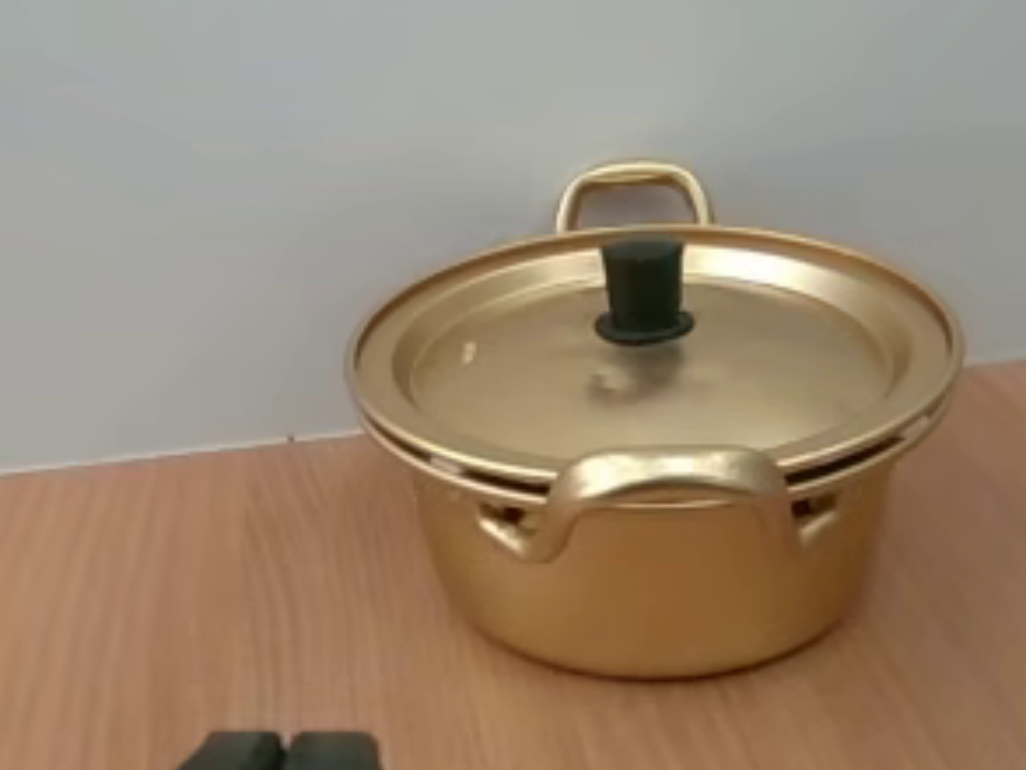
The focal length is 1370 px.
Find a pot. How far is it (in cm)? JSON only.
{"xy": [660, 512], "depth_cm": 31.2}
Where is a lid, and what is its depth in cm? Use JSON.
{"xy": [572, 344], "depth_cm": 38.2}
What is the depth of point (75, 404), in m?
0.498
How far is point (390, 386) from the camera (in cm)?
37.0
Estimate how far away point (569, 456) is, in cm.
33.0
